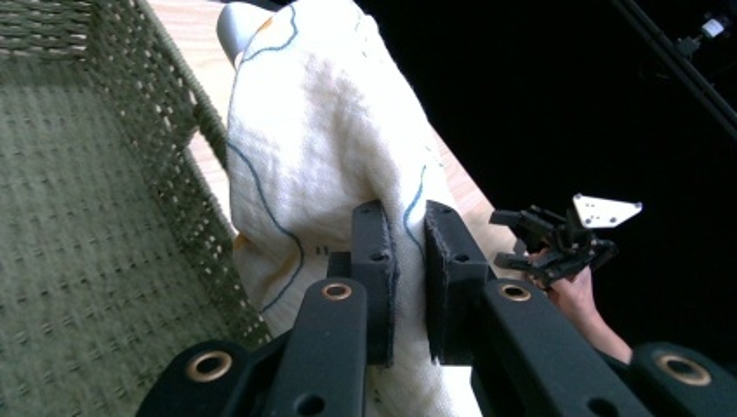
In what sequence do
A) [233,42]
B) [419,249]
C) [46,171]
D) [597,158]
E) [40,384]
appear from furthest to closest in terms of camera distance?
[597,158]
[46,171]
[40,384]
[233,42]
[419,249]

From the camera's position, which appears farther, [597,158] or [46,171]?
[597,158]

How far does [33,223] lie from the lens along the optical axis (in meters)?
0.238

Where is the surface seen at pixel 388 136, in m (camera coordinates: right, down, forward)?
(0.005, -0.018, 0.094)

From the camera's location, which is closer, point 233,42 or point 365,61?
point 365,61

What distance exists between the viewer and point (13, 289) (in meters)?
0.216

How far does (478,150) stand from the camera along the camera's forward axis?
1275 mm

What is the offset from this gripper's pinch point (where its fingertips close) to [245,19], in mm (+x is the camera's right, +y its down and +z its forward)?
(-53, -75, 20)

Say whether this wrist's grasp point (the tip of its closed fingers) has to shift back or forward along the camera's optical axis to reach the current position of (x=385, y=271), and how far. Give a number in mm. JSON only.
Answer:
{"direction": "back", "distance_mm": 37}

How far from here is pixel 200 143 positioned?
0.353 meters

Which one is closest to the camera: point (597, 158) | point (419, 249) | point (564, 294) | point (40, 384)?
point (419, 249)

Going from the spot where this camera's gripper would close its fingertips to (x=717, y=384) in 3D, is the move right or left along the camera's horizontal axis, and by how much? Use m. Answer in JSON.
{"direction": "right", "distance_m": 0.037}

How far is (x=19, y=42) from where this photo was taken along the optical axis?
0.282 m

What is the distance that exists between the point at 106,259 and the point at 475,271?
26.7cm

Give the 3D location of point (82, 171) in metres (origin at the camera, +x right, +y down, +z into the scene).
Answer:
(-0.208, -0.027, 0.272)

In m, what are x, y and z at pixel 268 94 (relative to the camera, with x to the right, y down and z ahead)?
(-0.027, -0.031, 0.101)

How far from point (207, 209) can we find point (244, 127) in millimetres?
167

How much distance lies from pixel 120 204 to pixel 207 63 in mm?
210

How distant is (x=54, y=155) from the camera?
0.267m

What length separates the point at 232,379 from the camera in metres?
0.053

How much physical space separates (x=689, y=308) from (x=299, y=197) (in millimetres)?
1536

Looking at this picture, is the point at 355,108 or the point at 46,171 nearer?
the point at 355,108

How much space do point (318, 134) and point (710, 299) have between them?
1.523 metres

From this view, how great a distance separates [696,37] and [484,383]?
127.4 centimetres

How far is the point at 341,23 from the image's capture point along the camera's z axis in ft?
0.355

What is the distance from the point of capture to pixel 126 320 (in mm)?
241

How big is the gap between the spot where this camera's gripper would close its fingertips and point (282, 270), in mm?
40
